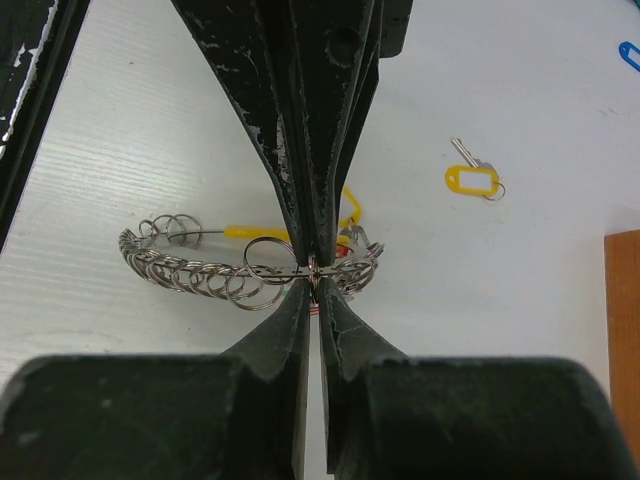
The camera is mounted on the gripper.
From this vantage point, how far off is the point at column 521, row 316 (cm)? 31 cm
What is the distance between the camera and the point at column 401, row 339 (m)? 0.27 m
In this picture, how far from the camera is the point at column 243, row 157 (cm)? 26 cm
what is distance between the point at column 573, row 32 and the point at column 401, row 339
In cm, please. 36 cm
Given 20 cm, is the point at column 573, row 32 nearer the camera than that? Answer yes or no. No
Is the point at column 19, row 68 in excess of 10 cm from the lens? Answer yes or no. Yes
